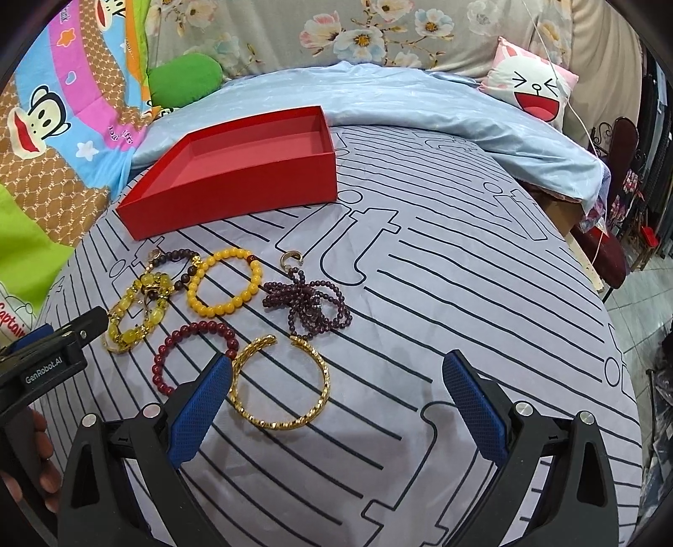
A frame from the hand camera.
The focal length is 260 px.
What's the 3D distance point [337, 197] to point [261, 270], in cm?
Best guess: 10 cm.

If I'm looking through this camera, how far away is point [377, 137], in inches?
Estimated at 14 in.

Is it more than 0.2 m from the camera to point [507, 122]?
yes

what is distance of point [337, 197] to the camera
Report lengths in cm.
Close to 24 cm.

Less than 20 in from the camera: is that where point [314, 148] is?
yes

